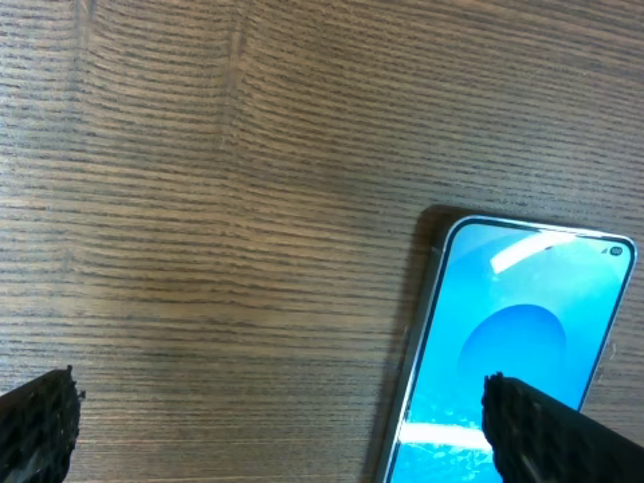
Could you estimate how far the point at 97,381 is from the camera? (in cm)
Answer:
The camera is 12.2 centimetres from the point at 97,381.
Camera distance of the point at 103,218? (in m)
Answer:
0.111 metres or so.
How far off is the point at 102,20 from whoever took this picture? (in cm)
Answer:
I'd estimate 10.1 centimetres.
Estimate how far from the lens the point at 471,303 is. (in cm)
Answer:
14.0 centimetres, roughly.
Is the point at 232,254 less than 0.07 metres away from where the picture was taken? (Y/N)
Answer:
N
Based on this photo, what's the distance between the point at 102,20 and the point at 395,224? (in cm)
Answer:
Around 9.5 centimetres, point to point.
